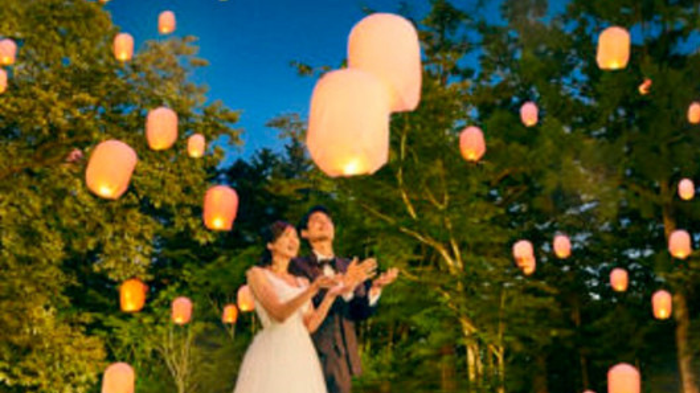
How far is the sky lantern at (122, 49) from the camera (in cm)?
1004.7
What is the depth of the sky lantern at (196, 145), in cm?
1075.8
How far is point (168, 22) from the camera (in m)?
10.34
